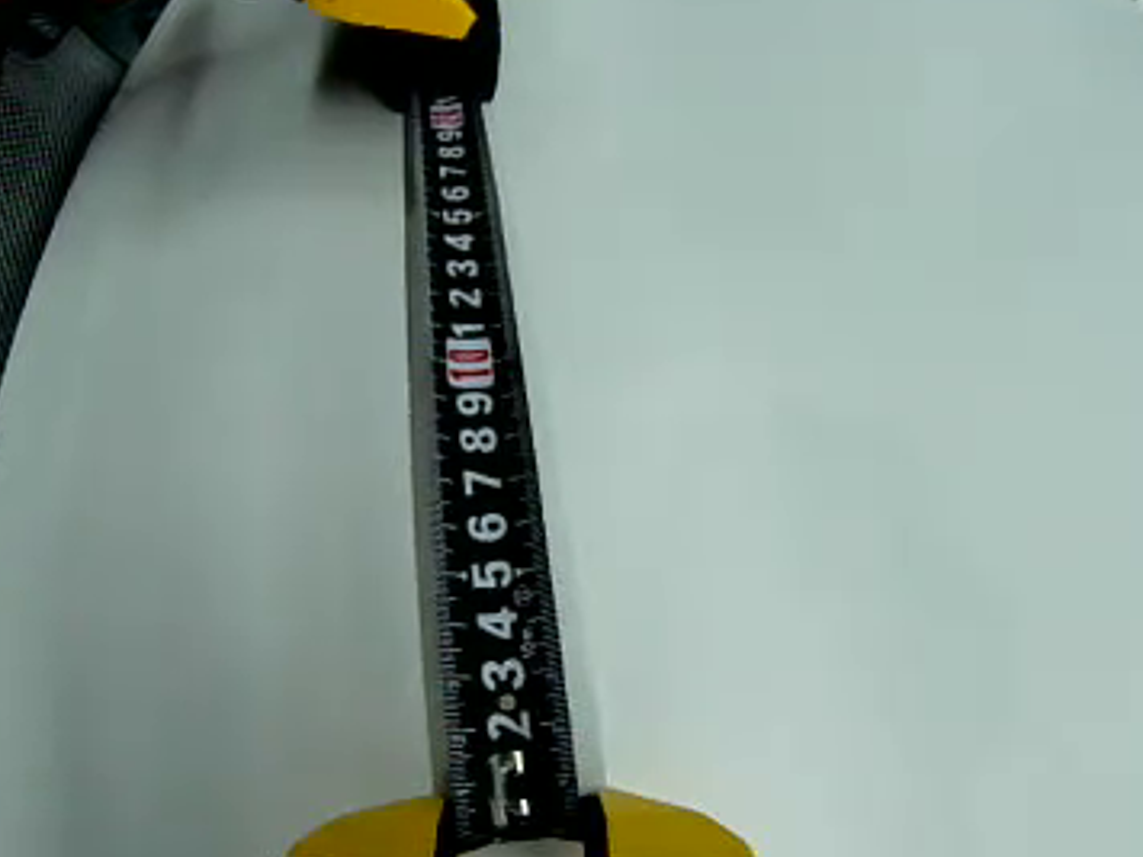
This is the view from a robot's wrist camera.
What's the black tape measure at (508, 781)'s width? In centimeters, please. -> Roughly 2.2 cm
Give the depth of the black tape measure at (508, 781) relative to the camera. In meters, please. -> Roughly 0.107 m
